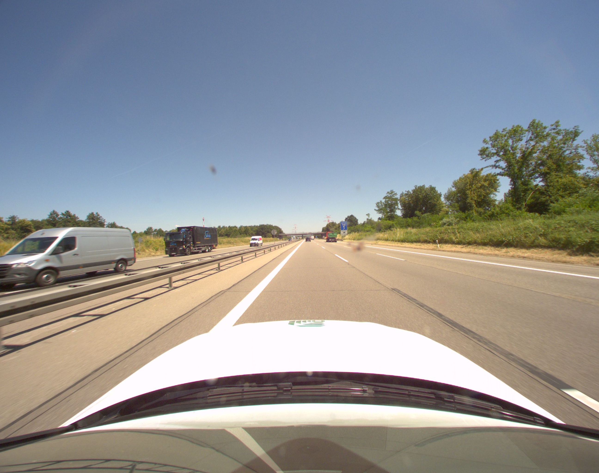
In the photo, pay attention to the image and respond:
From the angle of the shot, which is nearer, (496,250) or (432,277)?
(432,277)

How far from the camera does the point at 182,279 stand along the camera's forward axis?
8.81m

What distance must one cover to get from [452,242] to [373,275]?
20.6 metres

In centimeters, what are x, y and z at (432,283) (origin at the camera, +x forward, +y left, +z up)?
(720, -413, -153)

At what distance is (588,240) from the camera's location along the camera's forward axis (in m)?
12.3

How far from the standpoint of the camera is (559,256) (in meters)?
12.7

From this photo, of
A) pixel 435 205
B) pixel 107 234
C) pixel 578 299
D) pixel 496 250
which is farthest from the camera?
pixel 435 205

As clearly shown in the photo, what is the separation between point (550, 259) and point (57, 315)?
20834mm

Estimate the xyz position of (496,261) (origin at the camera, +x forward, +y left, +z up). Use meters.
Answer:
(13.36, -11.48, -1.52)

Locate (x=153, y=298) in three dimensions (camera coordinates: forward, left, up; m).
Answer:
(5.97, 3.99, -1.68)

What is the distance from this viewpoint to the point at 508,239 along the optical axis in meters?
17.6

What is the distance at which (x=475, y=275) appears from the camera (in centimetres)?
843

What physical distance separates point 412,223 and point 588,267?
42030 millimetres

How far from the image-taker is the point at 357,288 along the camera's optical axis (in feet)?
21.6

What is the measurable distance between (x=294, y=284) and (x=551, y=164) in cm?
4903

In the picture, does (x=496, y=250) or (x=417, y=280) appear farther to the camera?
(x=496, y=250)

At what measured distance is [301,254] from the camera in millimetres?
20754

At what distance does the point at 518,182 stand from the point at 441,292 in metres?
41.9

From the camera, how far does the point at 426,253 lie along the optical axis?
66.2ft

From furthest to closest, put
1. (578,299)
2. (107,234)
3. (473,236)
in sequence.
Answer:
(473,236) → (107,234) → (578,299)

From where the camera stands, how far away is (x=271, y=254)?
21078 mm

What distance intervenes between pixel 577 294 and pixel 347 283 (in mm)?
5648

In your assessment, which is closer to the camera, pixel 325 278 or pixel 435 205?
pixel 325 278
